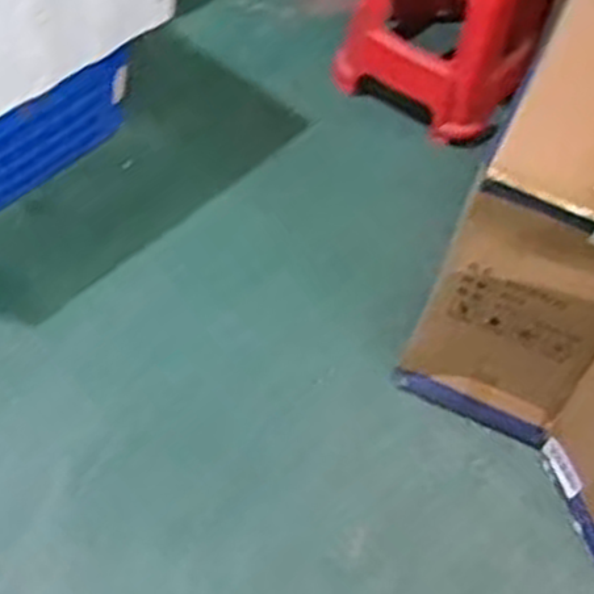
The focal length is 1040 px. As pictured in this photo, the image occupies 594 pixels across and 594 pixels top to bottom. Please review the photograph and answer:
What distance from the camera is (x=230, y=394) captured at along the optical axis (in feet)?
5.71

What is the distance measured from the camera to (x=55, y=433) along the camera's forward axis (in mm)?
1650

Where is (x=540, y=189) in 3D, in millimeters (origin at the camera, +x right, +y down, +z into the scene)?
(327, -143, 1451)

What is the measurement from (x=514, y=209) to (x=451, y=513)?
535mm

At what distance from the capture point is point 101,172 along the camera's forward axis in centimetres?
200.6

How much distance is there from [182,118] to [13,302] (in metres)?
0.49

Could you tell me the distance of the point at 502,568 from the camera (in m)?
1.68

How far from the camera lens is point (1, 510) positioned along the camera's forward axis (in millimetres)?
1563

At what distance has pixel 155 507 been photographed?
5.355 feet

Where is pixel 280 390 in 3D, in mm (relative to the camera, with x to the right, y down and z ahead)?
(-30, 162, 1776)

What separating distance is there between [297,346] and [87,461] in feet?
1.40

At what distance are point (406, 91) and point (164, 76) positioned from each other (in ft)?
1.66

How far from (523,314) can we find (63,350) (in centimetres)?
74.9

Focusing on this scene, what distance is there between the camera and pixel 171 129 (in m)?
2.04

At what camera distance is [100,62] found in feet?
6.25

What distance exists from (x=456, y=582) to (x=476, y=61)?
985 mm

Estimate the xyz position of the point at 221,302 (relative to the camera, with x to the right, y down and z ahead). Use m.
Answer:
(-0.134, 0.012, 1.817)

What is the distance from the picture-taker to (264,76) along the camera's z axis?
2.42 meters
